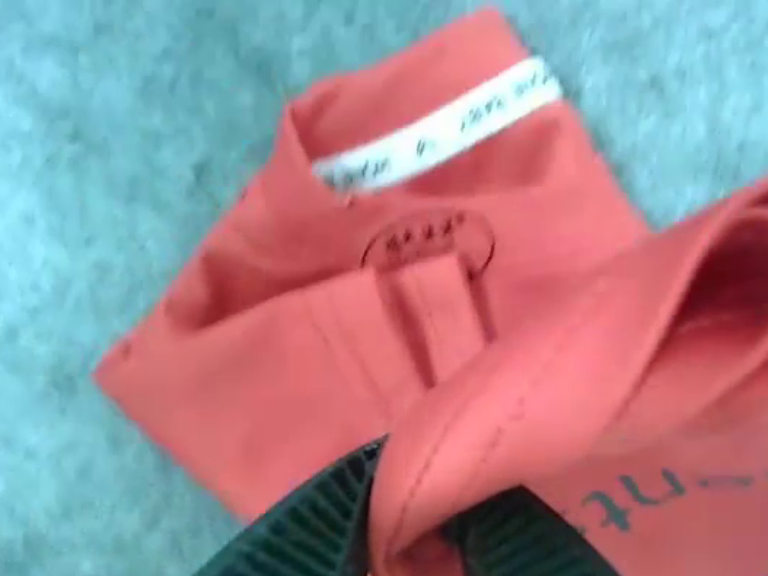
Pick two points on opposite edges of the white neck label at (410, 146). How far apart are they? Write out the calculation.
Real size ≈ 6.5 cm
Opposite edges: (329, 186), (555, 76)
Size in the image = √((555 - 329)² + (186 - 76)²) = 251 px
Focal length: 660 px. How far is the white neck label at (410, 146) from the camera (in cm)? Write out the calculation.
Distance = focal length · real size / size in the image = 660 · 6.5 / 251 = 17.1 cm
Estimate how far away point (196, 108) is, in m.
0.17
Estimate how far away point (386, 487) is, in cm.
11.2
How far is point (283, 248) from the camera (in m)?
0.17
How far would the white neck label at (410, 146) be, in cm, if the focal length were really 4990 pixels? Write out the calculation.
Distance = focal length · real size / size in the image = 4990 · 6.5 / 251 = 129.2 cm
